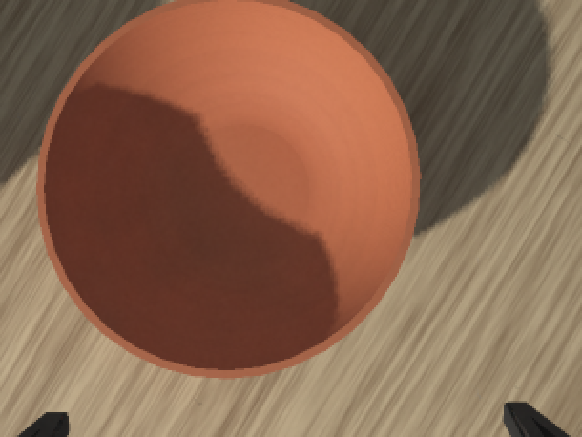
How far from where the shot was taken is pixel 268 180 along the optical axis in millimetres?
305

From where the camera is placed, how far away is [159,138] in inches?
12.08

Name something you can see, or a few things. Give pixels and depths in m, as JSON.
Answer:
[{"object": "bowl", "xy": [228, 186], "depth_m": 0.306}]

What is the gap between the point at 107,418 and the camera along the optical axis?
309 millimetres

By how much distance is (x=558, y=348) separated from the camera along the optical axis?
0.29 m

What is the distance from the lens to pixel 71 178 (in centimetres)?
28.5

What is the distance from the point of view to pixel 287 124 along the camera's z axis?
1.000 feet

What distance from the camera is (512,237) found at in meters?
0.30
